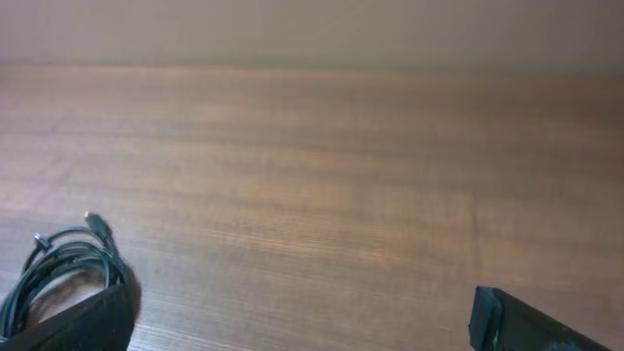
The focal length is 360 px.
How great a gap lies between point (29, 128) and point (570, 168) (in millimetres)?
687

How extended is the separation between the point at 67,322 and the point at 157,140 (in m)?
0.420

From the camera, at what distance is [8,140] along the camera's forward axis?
47.6cm

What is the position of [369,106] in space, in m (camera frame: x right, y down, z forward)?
(0.079, -0.096, 0.494)

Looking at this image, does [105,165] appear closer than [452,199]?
No

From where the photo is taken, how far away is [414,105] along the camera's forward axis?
49.0cm

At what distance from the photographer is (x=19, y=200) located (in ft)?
1.226

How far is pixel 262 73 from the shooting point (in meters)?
0.604

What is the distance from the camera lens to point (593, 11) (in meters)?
0.486

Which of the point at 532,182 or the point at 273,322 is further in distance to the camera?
the point at 532,182

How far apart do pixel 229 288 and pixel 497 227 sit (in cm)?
23.3

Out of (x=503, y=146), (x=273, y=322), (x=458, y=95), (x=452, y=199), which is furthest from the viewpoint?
(x=458, y=95)

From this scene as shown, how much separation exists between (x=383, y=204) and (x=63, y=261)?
0.284 metres

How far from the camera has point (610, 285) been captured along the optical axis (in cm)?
26.3

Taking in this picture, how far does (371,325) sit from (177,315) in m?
0.141

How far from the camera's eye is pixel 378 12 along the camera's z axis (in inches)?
21.19

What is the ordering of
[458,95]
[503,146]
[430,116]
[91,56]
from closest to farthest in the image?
1. [503,146]
2. [430,116]
3. [458,95]
4. [91,56]

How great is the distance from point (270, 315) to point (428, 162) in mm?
236

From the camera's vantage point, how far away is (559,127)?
429 mm

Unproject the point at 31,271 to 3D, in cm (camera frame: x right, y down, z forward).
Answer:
(-22.5, 7.7, 28.1)

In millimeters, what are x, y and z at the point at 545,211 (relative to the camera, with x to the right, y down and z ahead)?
(212, 33, 324)

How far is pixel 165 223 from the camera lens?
33.6 centimetres

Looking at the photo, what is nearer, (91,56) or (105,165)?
(105,165)
